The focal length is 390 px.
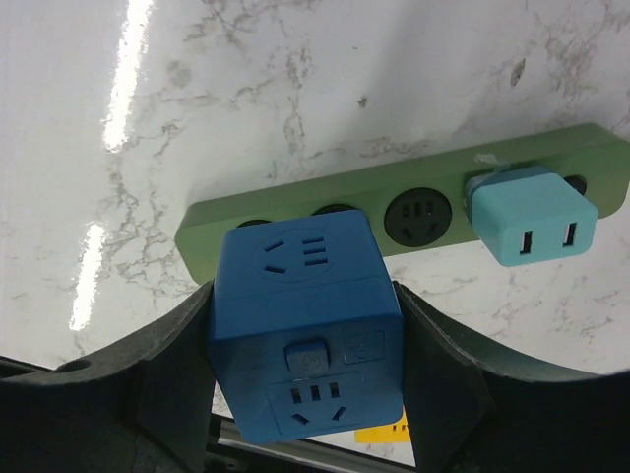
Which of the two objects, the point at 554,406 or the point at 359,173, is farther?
the point at 359,173

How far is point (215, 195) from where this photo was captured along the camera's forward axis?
236 millimetres

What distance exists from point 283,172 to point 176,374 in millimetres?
155

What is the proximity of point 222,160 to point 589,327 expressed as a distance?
303mm

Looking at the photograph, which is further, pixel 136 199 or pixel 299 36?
pixel 136 199

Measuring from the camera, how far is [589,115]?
21.0 centimetres

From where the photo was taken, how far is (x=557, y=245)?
0.540 feet

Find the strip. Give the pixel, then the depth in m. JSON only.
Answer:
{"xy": [345, 192], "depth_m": 0.207}

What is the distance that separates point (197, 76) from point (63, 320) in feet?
0.727

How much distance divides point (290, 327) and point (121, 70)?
16.9 centimetres

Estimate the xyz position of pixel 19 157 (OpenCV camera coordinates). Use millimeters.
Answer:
(-171, -47, 222)

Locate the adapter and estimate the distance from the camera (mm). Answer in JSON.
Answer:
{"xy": [532, 222], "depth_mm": 159}

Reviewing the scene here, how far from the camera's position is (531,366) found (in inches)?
2.82

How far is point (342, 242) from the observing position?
0.137 metres

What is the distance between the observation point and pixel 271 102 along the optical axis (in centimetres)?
20.6

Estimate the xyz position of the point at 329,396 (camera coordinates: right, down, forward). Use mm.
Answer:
(5, 51, 123)

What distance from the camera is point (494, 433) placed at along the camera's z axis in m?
0.064

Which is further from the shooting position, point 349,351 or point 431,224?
point 431,224

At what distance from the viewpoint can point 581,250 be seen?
166 millimetres
